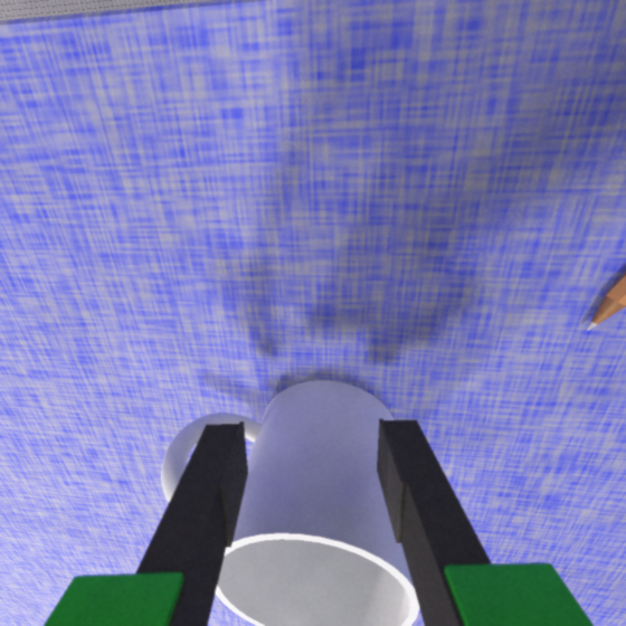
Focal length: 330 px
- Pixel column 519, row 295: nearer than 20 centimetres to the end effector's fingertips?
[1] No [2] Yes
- 2
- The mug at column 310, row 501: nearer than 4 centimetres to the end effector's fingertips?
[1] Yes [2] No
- 1
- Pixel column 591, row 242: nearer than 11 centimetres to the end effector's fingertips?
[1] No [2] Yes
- 1
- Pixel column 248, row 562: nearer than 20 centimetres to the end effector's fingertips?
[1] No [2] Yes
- 2
